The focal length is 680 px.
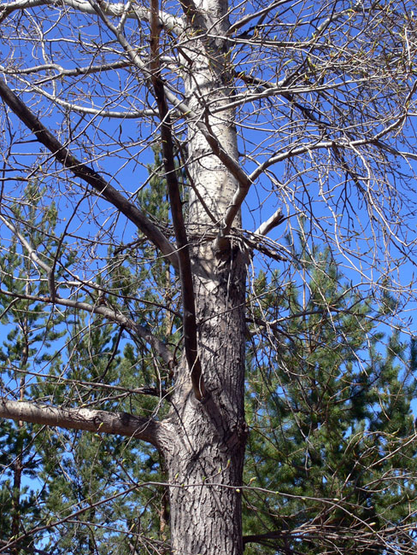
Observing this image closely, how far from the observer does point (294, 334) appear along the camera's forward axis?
369 centimetres

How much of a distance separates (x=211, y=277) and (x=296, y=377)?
753 millimetres

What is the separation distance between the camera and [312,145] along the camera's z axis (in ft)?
8.23

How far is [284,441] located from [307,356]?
2067 mm

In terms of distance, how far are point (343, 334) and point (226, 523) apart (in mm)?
935

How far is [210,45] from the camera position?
3.06 metres

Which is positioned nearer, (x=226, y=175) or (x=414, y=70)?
(x=414, y=70)

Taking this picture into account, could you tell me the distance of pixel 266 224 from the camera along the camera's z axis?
10.8ft

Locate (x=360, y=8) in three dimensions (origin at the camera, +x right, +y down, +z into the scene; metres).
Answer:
(0.62, -1.10, 2.69)

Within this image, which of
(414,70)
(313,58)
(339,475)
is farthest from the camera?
(339,475)

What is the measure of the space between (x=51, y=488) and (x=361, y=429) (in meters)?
4.31

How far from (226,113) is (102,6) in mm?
868

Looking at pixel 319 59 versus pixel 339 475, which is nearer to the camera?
pixel 319 59

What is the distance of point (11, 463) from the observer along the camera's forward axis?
10.7 ft

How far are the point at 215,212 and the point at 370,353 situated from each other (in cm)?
96

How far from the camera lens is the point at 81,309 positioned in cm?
328

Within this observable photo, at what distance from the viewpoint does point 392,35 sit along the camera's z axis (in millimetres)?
2507

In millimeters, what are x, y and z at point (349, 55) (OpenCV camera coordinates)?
(515, -810, 2411)

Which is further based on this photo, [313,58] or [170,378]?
[170,378]

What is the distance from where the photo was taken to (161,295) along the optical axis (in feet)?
13.4

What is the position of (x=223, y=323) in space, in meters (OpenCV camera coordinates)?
(0.07, 0.20, 3.08)

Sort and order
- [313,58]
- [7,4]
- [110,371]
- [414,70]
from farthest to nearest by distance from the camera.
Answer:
[110,371], [7,4], [313,58], [414,70]

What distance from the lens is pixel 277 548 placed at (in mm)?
3330
